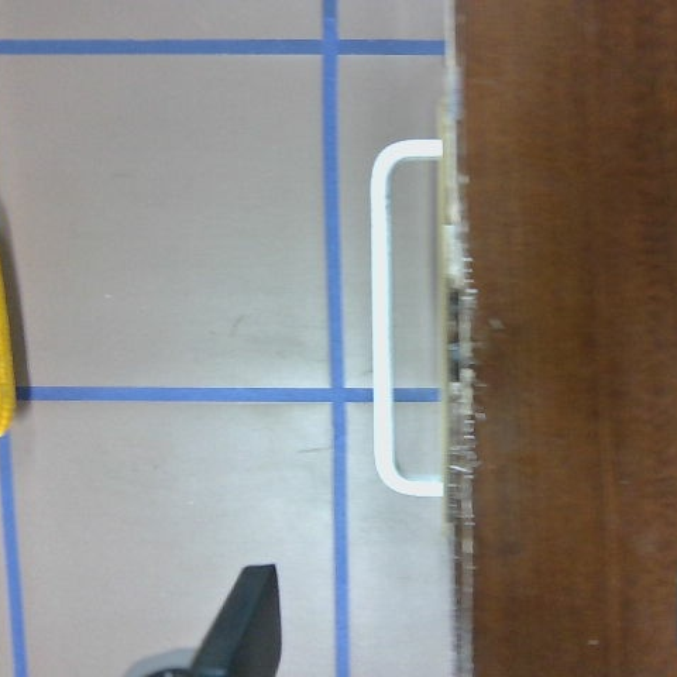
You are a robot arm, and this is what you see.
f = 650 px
1. Which way should the end effector shift to line up with the white bent metal handle, left or right? Answer in a sentence.
Compared with the jaws, the white bent metal handle is off to the left.
2. Where does the white bent metal handle lie vertically with respect to the gripper's line of approach, according to the wrist camera (centimeters)? Answer in a sentence.
The gripper-frame vertical offset from the gripper line to the white bent metal handle comes out to 12.9 cm up.
3. How far is the white bent metal handle in front of your fingers, counting only the direction they point (centimeters)? Answer in a sentence.
The gripper's remaining advance to be level with the white bent metal handle is 15.3 cm.
